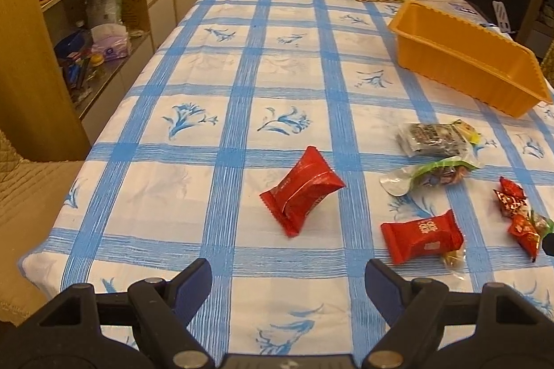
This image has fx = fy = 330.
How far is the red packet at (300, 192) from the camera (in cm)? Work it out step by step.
True size ≈ 6.3 cm
Opposite edges: (275, 218), (328, 165)
Size in pixels = √((328 − 275)² + (218 − 165)²) = 75 px
Depth = focal length × true size ÷ size in pixels = 330 × 6.3 ÷ 75 = 27.7 cm
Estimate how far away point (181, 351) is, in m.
0.062
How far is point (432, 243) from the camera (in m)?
0.250
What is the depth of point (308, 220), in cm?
28.5
